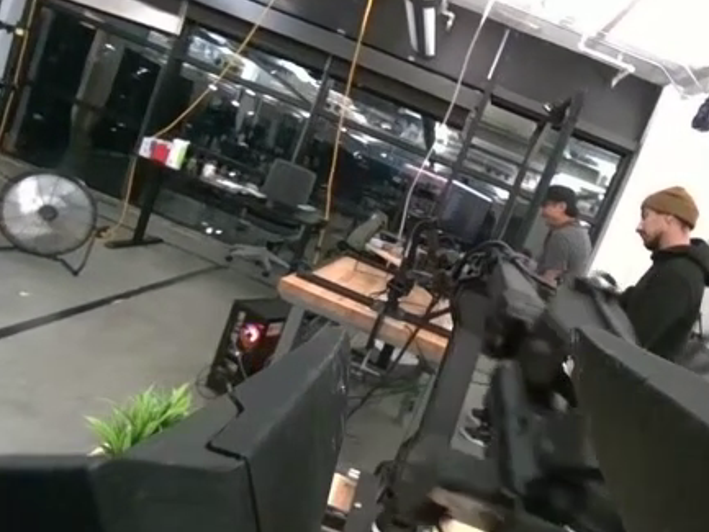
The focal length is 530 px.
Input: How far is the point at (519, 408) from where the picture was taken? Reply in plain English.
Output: The point at (519, 408) has a depth from the camera of 37.7 centimetres.
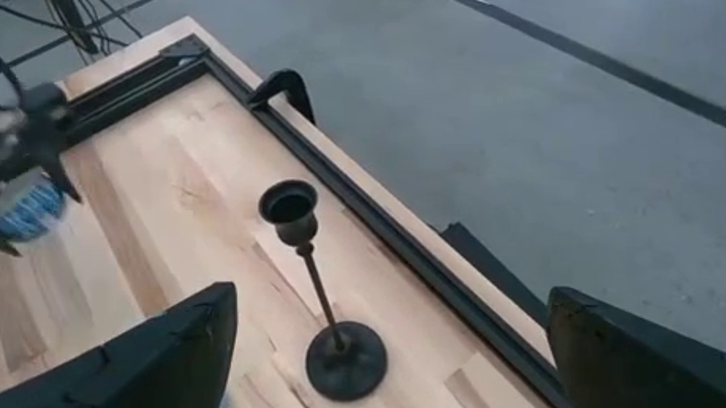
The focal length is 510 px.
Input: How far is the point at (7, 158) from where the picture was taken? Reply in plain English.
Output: The point at (7, 158) has a depth from the camera of 41.0 centimetres.
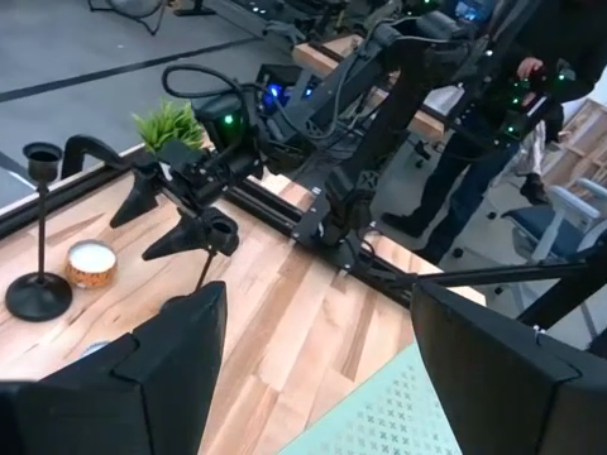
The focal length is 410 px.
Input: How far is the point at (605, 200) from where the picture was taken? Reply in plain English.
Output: The point at (605, 200) has a depth from the camera of 212.9 centimetres.
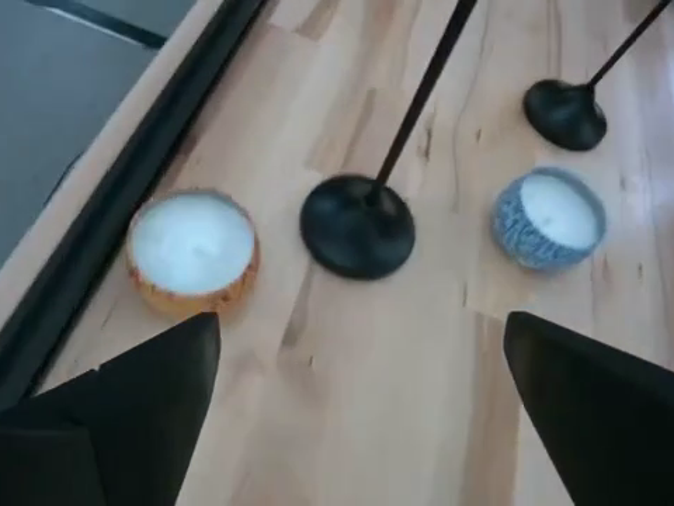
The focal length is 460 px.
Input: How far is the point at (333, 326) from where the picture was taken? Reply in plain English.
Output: The point at (333, 326) has a depth from the camera of 26.0 centimetres.
